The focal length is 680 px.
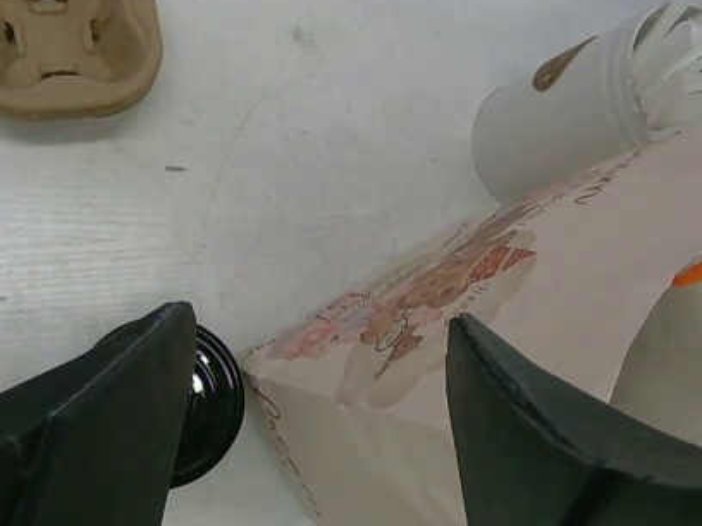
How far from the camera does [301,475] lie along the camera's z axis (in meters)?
0.365

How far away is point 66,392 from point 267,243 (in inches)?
13.59

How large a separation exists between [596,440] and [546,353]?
0.136 meters

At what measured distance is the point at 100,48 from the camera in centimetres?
38.5

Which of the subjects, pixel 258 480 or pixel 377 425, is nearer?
pixel 377 425

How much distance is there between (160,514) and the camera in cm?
12.9

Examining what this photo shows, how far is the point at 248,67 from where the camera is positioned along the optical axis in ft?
1.453

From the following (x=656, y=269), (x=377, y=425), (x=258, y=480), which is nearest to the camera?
(x=656, y=269)

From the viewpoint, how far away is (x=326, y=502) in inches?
13.64

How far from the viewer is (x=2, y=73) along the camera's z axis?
0.357 metres

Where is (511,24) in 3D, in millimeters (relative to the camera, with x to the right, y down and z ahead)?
(128, -189, 532)

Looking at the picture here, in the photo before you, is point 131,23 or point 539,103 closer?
point 131,23

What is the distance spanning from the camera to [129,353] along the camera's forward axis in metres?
0.111

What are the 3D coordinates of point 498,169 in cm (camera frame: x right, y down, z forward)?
(10.4, -6.7, 48.1)

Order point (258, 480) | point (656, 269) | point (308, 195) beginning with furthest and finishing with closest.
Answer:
point (308, 195) > point (258, 480) > point (656, 269)

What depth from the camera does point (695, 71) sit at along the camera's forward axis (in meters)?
0.401

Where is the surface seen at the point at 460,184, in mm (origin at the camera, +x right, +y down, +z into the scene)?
(80, -58, 499)

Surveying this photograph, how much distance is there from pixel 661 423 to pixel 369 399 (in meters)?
0.180

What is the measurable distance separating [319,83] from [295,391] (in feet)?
0.756

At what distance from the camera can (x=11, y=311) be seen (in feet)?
1.228

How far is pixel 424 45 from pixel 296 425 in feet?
0.992

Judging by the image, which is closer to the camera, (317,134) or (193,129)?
(193,129)

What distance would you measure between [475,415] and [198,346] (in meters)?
0.284
